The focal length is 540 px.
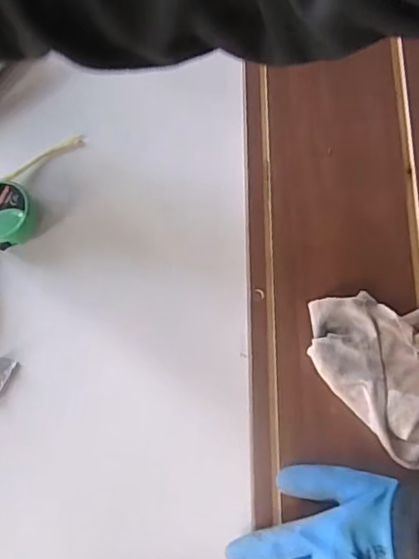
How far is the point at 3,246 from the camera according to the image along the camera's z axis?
52.4 cm

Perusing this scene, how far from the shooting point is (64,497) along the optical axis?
0.52 metres

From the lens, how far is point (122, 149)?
0.57 m

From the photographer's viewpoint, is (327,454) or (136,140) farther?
(136,140)

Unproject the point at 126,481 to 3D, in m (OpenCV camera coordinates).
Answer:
(-0.081, 0.190, 0.526)

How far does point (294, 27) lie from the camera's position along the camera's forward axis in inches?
12.94

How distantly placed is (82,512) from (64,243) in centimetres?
25.9

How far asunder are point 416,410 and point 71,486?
0.32 meters

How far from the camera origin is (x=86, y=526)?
1.692 feet

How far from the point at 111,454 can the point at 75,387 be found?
0.237ft

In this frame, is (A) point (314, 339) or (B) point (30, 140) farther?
(B) point (30, 140)

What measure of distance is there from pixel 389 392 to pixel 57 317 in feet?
1.05

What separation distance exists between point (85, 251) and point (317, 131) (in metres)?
0.27

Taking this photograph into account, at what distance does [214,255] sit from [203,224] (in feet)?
0.11

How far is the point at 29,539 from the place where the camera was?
511mm

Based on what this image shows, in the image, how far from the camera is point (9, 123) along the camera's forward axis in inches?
22.16

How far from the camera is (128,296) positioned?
1.782ft

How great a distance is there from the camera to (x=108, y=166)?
1.853 ft

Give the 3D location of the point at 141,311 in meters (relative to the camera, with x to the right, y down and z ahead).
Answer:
(-0.071, 0.031, 0.542)

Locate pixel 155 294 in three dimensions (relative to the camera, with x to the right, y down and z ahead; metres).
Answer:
(-0.056, 0.013, 0.542)

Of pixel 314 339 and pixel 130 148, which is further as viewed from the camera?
pixel 130 148
